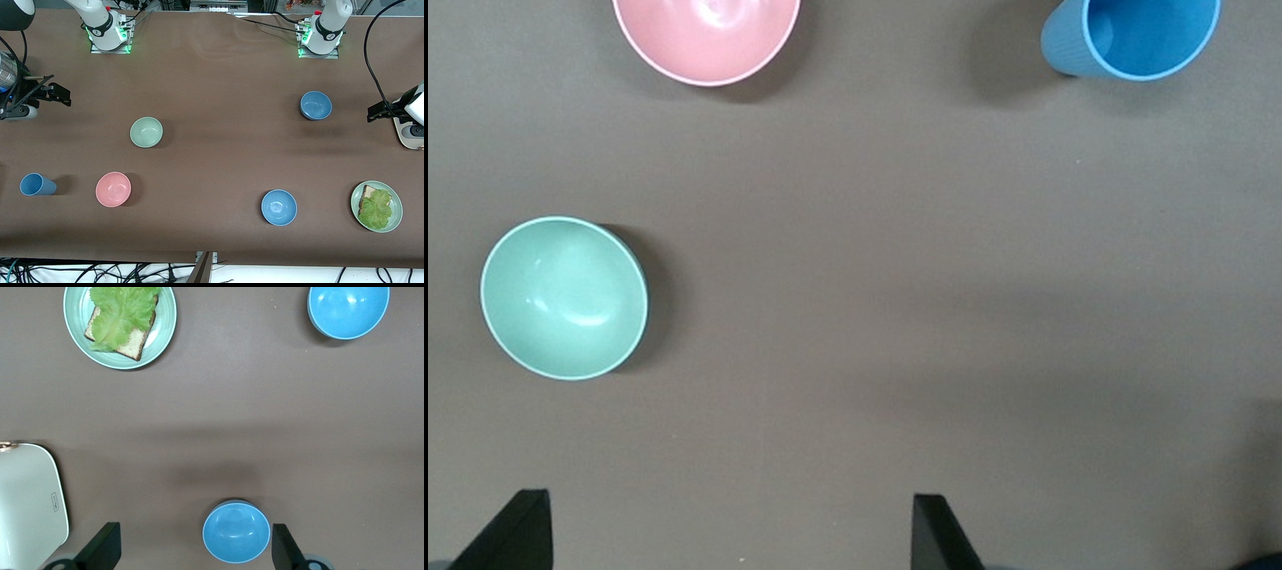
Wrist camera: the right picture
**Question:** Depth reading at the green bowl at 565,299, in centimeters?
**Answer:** 54.1 cm

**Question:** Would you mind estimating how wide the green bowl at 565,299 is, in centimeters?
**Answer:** 13.2 cm

